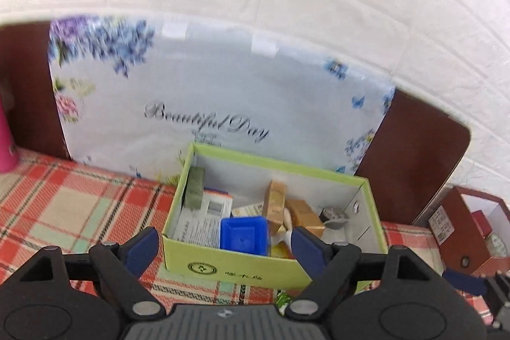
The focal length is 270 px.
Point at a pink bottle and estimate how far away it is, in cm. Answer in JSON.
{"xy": [1, 143], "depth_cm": 35.0}
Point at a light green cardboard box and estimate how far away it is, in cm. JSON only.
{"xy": [245, 175], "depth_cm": 39.8}
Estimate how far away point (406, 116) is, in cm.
31.1
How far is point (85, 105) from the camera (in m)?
0.349
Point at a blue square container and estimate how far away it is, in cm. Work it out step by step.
Pixel: (241, 234)
Edge pixels: (220, 235), (268, 235)
Apparent size = 268 − 220 = 48 px
Real size ≈ 5.4 cm
Distance from the camera = focal length × real size / apparent size = 270 × 5.4 / 48 = 30.4 cm
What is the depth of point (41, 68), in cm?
31.6
